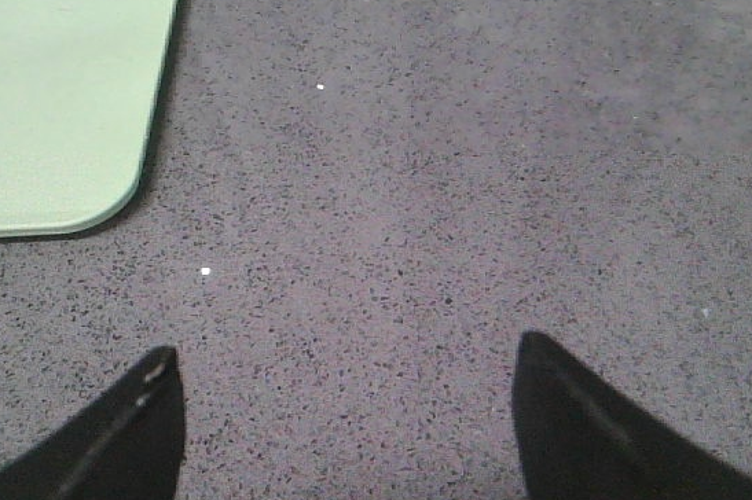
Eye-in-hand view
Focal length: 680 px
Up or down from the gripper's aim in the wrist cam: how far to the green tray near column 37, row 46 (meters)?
0.013 metres up

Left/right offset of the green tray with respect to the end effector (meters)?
0.203 metres left

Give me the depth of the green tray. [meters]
0.441 metres

